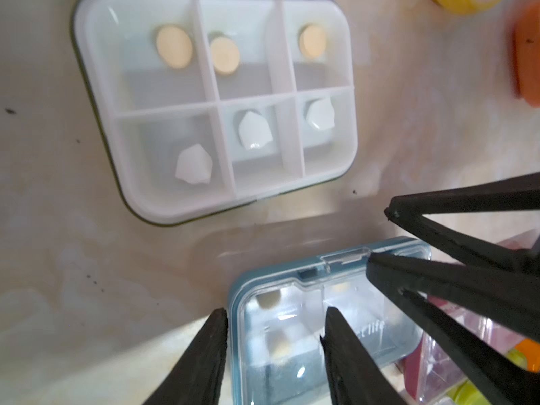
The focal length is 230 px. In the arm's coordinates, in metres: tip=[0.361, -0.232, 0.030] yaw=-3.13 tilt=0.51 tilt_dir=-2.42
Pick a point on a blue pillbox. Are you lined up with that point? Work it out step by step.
Blue pillbox: at (296, 334)
Spot straight below the gripper: (263, 313)
Gap right in the picture ≈ 0.017 m
Gap up in the picture ≈ -0.014 m
Picture right, in the arm's axes = (cos(yaw), sin(yaw)) = (cos(-3.13), sin(-3.13)) = (-1.000, -0.012)
Picture up, in the arm's axes = (-sin(yaw), cos(yaw)) = (0.012, -1.000)
Move = gap right × picture right + gap up × picture up = 0.017 × (-1.000, -0.012) + (-0.014) × (0.012, -1.000) = (-0.017, 0.014) m
Goal = tip + move = (0.361, -0.232) + (-0.017, 0.014) = (0.344, -0.218) m
Length of the move = √((-0.017)² + 0.014²) = 0.022 m
Lined up (within 0.02 m)? 0.022 ≥ 0.02, so no
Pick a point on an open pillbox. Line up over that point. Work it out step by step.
Open pillbox: at (219, 104)
Spot straight below the gripper: (263, 313)
Gap right in the picture ≈ -0.018 m
Gap up in the picture ≈ 0.081 m
Picture right, in the arm's axes = (cos(yaw), sin(yaw)) = (cos(-3.13), sin(-3.13)) = (-1.000, -0.012)
Picture up, in the arm's axes = (-sin(yaw), cos(yaw)) = (0.012, -1.000)
Move = gap right × picture right + gap up × picture up = -0.018 × (-1.000, -0.012) + 0.081 × (0.012, -1.000) = (0.019, -0.081) m
Goal = tip + move = (0.361, -0.232) + (0.019, -0.081) = (0.380, -0.313) m
Length of the move = √(0.019² + (-0.081)²) = 0.083 m
Lined up before the move (within 0.02 m)? 0.083 ≥ 0.02, so no
